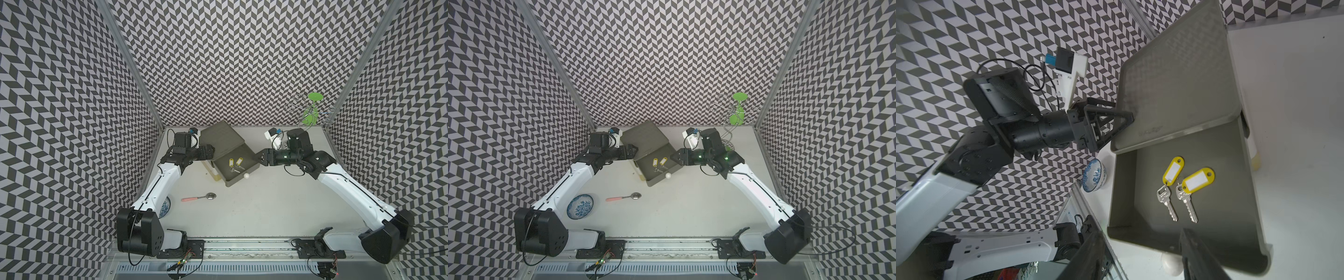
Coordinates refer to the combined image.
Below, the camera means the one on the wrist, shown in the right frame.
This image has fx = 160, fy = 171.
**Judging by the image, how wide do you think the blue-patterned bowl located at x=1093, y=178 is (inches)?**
Roughly 4.9 inches.

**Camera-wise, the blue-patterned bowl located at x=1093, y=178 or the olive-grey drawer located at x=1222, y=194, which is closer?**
The olive-grey drawer is closer.

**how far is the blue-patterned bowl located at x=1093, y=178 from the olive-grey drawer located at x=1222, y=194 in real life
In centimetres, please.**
Best guess: 47.7 centimetres.

